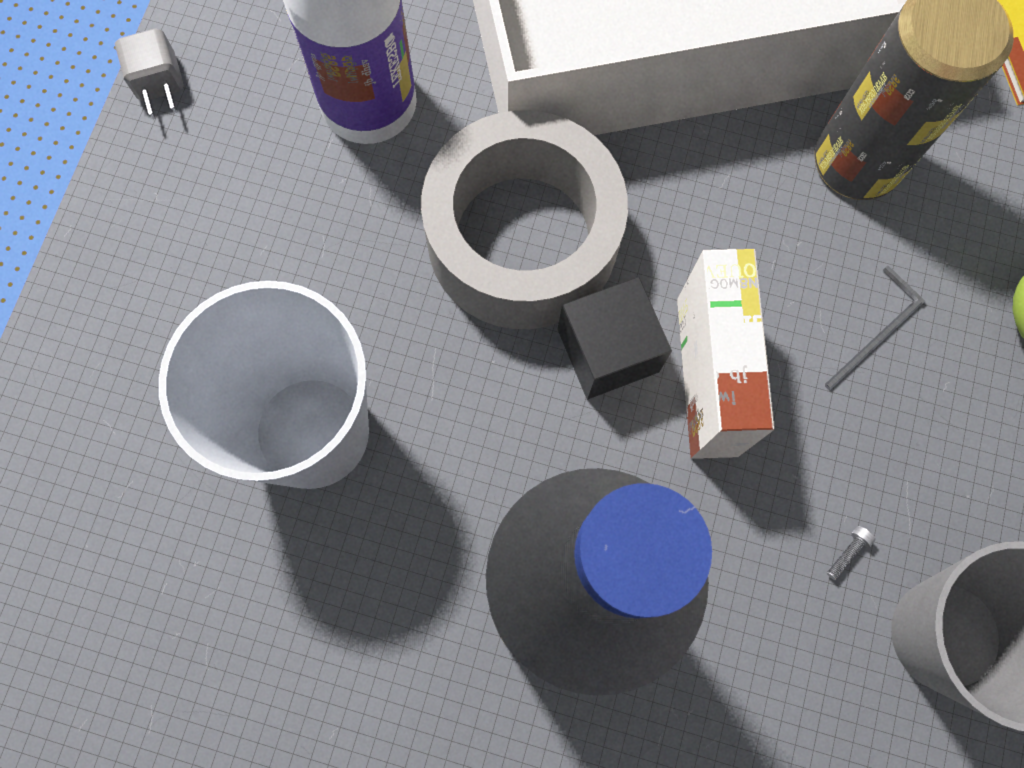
Which of pixel (678, 353) or the box at (724, 355) is the shorter distance from the camera? box at (724, 355)
Which one's further back, pixel (558, 530) or the plug at (149, 66)? plug at (149, 66)
What depth does the camera see the cup at (267, 386) at (m)? Just the number. 0.521
Depth comparison between pixel (565, 183) and pixel (12, 199): which is farther? pixel (12, 199)
Is it more than 0.8 m from the camera to pixel (159, 426)? Write 1 for yes and 0 for no. 0
From this vantage point, how far off is pixel (163, 344) (m)? Just the number. 0.546
